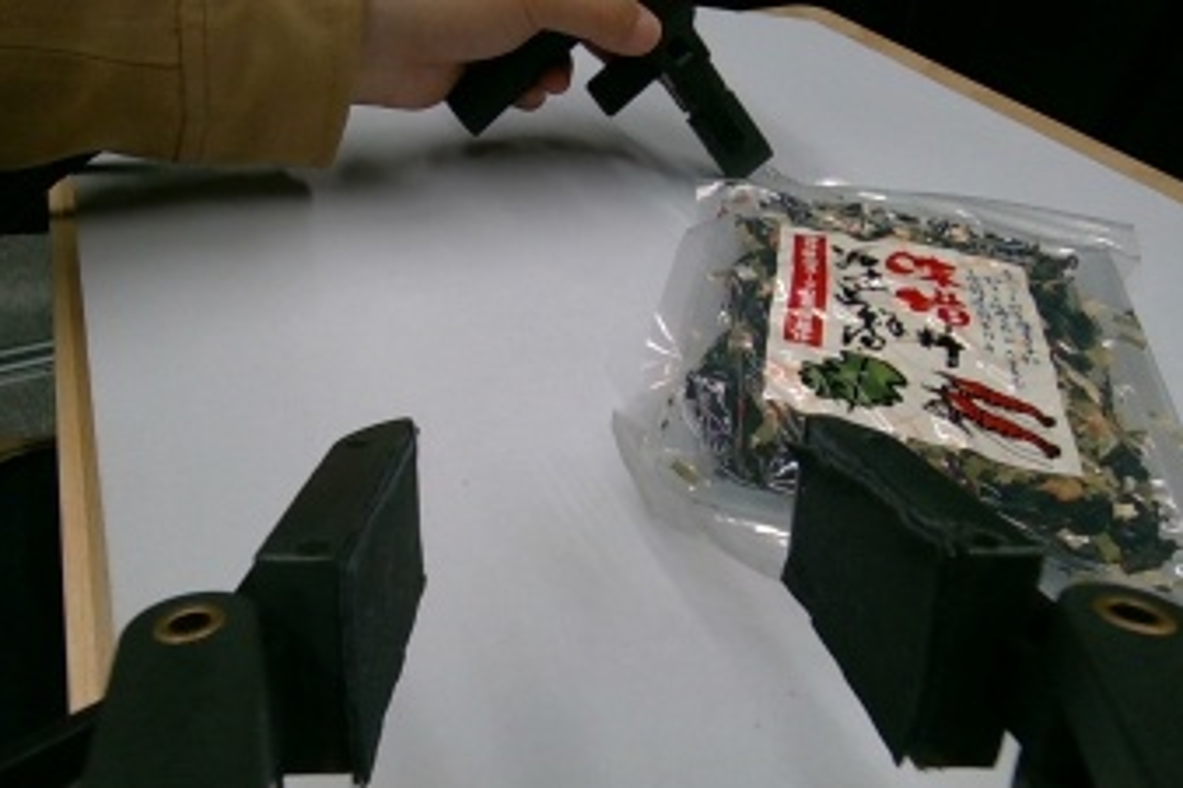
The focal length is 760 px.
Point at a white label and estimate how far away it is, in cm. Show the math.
Pixel: (904, 351)
Edges: (772, 316), (1056, 373)
Apparent size = √((1056 - 772)² + (373 - 316)²) = 290 px
Actual size ≈ 10.0 cm
Distance = focal length × actual size / apparent size = 760 × 10.0 / 290 = 26.2 cm
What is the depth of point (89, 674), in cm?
20.0
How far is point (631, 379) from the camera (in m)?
0.276
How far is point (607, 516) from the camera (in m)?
0.232
